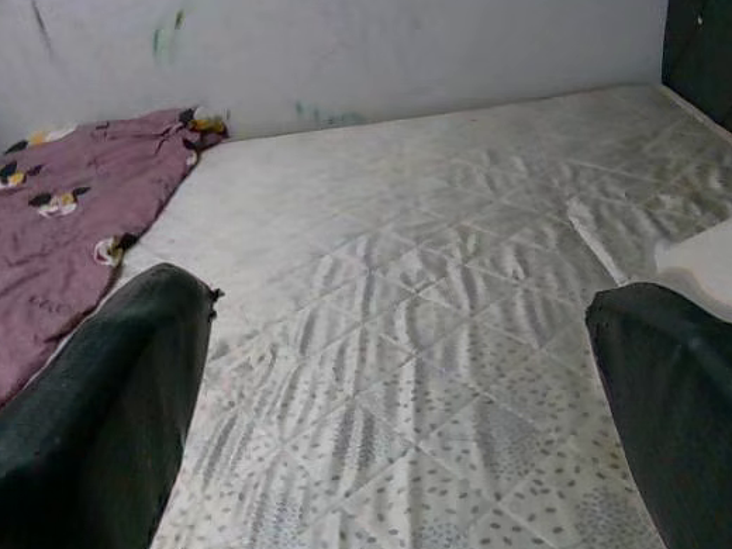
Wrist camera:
Does the gap between the lens and the spot at (418, 465) exceed 20 cm? Answer: yes
camera distance: the spot at (6, 259) less than the spot at (704, 278)? Answer: no
Tell me how far into the scene the spot at (611, 458) sits, measured from the camera. Answer: 55.0 cm
How far are the spot at (425, 135) and the spot at (704, 278) from each other? Answer: 80.2 cm
Is the distance from the camera to the spot at (62, 289) smaller than the distance from the camera to the spot at (425, 135)? Answer: yes
Depth reading at the spot at (453, 311)? Answer: 76.5 cm
Please compute the straight-line distance between the spot at (418, 465) and the spot at (611, 458). Answer: 18.3 cm
